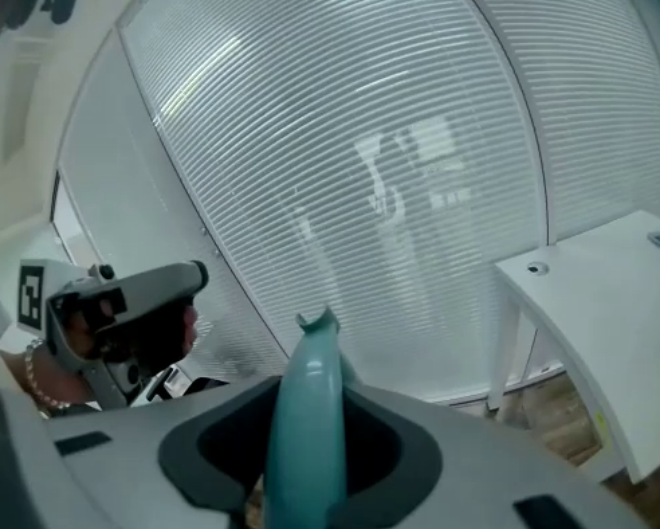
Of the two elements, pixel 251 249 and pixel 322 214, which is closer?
pixel 322 214

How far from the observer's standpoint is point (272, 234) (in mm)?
661

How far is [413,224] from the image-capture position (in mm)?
574

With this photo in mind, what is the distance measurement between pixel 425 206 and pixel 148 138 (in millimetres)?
1019

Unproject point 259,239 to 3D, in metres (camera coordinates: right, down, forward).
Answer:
(-0.243, -0.089, 0.677)

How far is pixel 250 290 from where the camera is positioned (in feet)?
2.533

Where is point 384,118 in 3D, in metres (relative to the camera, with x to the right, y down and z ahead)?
(0.145, -0.378, 0.468)

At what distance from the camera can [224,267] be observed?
0.740 m

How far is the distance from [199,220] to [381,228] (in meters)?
0.651

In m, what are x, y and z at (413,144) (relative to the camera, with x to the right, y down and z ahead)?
(0.222, -0.316, 0.483)

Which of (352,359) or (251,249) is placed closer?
(251,249)

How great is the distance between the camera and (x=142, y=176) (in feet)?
2.032

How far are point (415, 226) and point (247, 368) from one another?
1.083 metres

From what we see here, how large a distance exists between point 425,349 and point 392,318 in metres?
0.216

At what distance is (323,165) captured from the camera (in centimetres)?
54.7

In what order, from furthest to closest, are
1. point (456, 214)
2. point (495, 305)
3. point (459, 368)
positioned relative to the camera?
point (459, 368), point (495, 305), point (456, 214)

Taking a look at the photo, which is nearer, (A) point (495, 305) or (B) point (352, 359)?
(A) point (495, 305)

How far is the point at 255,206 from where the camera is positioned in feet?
2.052

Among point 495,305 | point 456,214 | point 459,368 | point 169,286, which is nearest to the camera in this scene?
point 169,286

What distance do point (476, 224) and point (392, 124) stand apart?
1.197ft

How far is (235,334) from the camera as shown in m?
0.898

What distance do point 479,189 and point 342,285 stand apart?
1.678 ft

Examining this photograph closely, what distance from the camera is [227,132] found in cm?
53.0
